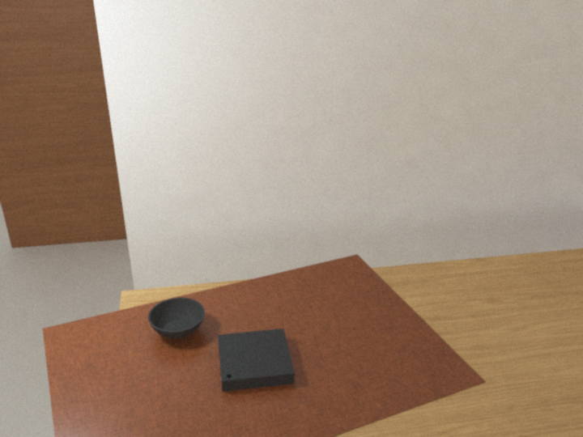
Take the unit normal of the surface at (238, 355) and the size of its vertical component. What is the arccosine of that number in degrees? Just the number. 0
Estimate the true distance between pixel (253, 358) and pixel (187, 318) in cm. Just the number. 17.0
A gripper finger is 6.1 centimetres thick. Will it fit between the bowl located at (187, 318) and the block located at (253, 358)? no
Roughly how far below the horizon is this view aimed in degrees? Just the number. 29
